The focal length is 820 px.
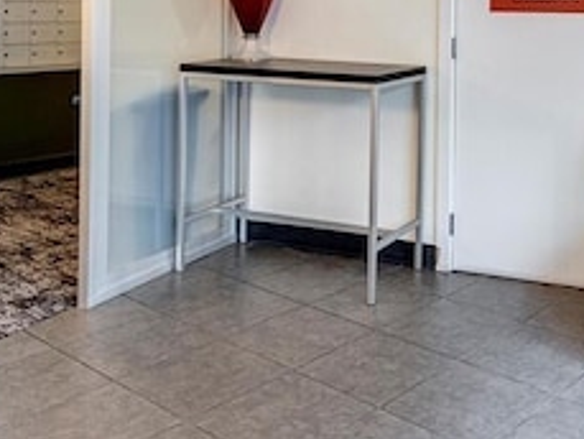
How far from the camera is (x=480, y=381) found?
2779 mm

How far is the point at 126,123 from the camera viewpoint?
3.76 meters

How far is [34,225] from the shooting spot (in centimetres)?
498

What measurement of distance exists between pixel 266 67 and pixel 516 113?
113 centimetres

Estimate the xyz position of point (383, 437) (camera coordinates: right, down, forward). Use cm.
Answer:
(28, 62, 249)

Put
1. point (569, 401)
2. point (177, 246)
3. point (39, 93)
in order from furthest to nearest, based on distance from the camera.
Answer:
point (39, 93), point (177, 246), point (569, 401)

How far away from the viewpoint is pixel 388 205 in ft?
13.1

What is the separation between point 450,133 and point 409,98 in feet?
0.89

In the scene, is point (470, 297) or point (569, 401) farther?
point (470, 297)

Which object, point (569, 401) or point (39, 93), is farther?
point (39, 93)

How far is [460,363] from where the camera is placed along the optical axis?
2.92 metres

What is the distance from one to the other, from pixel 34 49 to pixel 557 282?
13.3 feet

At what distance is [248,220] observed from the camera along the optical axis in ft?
14.7

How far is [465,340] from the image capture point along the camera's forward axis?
10.2 feet

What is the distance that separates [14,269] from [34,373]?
123 centimetres

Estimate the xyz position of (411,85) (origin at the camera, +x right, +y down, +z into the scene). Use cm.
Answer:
(55, -62, 378)

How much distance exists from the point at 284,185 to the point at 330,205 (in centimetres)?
29

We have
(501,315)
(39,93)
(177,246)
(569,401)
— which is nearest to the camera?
(569,401)

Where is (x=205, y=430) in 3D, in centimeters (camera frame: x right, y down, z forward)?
(-22, 59, 264)

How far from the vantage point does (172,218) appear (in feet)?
13.5

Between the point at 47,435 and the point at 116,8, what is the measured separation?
1.73 meters

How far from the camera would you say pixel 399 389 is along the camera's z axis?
9.11 feet

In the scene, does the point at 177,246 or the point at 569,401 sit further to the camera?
the point at 177,246
